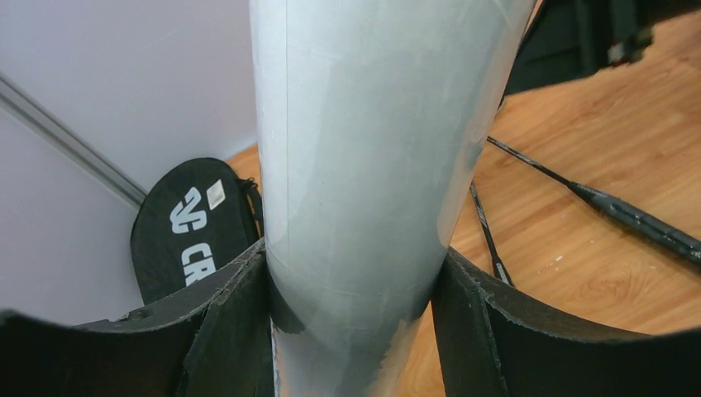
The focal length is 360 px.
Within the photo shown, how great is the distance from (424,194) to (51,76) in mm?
723

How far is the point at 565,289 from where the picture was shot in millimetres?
353

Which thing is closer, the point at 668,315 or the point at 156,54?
the point at 668,315

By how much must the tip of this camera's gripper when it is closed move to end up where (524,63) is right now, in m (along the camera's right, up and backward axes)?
(0.134, 0.128, -0.132)

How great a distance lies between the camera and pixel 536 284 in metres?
0.36

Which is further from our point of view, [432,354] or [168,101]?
[168,101]

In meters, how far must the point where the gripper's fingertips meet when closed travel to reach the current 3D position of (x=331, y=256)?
0.06

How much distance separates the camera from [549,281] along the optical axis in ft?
1.19

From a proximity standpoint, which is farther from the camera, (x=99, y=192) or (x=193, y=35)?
(x=99, y=192)

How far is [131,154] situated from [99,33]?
222 millimetres

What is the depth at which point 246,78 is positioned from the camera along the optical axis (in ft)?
2.17

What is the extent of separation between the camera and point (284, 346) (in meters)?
0.12

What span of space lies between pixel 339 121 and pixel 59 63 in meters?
0.70

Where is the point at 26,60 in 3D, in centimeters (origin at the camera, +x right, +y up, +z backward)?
(-50.4, 21.6, -53.9)

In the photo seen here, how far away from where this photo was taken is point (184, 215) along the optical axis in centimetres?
64.8

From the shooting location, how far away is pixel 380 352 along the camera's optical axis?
11.6 centimetres

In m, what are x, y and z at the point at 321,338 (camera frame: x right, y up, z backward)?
(-0.011, -0.042, -0.110)

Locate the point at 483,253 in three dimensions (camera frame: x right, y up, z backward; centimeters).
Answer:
(14.4, -5.9, -40.7)

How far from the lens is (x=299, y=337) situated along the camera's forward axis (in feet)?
0.37

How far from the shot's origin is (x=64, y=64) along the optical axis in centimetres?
55.6

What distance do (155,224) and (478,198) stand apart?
1.845 ft

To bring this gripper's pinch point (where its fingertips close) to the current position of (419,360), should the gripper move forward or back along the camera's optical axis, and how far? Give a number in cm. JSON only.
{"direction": "forward", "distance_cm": 21.3}

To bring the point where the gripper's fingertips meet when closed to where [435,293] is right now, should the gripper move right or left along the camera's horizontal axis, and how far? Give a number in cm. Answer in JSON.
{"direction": "right", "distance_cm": 3.0}

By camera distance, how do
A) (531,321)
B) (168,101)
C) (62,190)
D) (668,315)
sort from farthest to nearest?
(168,101) > (62,190) > (668,315) > (531,321)

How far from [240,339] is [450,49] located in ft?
0.28

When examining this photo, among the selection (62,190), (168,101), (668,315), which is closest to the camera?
(668,315)

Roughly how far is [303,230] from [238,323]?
0.03 metres
